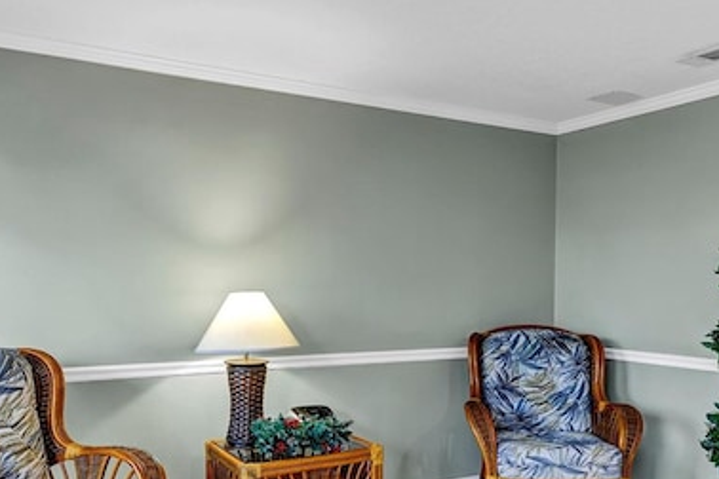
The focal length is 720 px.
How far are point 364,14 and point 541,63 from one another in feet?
3.60

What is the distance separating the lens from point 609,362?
4.53m

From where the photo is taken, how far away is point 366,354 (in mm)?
4241

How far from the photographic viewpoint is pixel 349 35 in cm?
338

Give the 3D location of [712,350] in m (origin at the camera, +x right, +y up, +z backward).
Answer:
(1.84, -0.58, -3.69)

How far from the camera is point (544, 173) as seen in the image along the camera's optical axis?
5026mm

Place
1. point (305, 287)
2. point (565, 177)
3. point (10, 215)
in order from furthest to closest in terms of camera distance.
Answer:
point (565, 177) → point (305, 287) → point (10, 215)

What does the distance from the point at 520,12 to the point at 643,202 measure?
6.15 feet

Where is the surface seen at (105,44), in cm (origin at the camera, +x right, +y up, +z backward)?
(-121, 92, -354)

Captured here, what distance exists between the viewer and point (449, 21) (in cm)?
319

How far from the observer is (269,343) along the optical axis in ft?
11.0

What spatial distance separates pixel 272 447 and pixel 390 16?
6.43 feet

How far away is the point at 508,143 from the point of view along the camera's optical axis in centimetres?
488

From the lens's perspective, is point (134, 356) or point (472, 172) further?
point (472, 172)

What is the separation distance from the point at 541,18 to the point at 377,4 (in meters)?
0.71

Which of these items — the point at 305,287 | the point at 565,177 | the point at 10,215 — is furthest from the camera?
the point at 565,177

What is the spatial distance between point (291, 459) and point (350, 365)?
1.05 meters

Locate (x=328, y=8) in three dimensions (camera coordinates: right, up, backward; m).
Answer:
(-0.13, 0.95, -3.07)

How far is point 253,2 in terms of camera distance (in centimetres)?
302

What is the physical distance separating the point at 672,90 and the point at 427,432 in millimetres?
2488

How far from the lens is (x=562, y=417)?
13.6 ft

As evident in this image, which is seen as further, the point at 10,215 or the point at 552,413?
the point at 552,413
